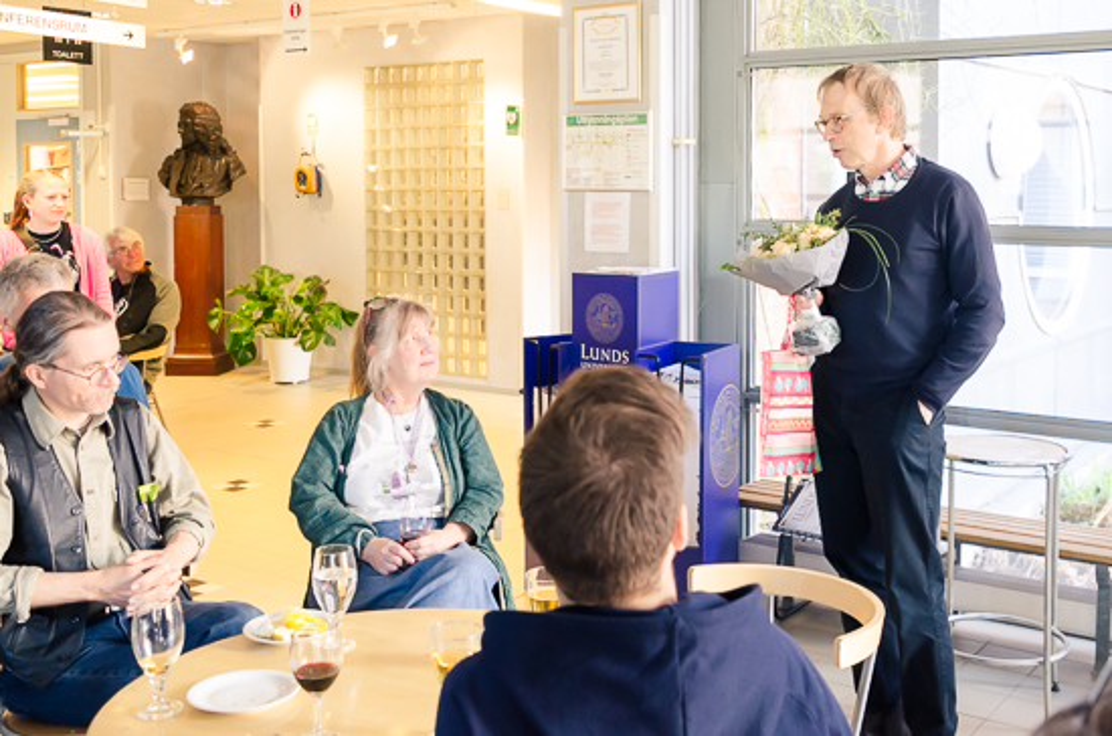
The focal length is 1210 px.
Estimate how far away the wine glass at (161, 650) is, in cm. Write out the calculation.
Edge pixels: (158, 608), (158, 719)
True size ≈ 17.6 cm
Apparent size = 719 - 608 = 111 px
Distance = focal length × true size / apparent size = 1210 × 17.6 / 111 = 191.9 cm
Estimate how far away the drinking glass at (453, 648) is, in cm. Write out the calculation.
Edge pixels: (440, 621), (440, 683)
True size ≈ 9.6 cm
Apparent size = 683 - 621 = 62 px
Distance = focal length × true size / apparent size = 1210 × 9.6 / 62 = 187.4 cm
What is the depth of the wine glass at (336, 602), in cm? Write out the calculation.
Edge pixels: (345, 543), (345, 652)
True size ≈ 19.4 cm
Apparent size = 652 - 543 = 109 px
Distance = focal length × true size / apparent size = 1210 × 19.4 / 109 = 215.4 cm
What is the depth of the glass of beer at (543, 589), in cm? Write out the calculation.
Edge pixels: (540, 566), (540, 612)
True size ≈ 7.7 cm
Apparent size = 612 - 566 = 46 px
Distance = focal length × true size / apparent size = 1210 × 7.7 / 46 = 202.5 cm
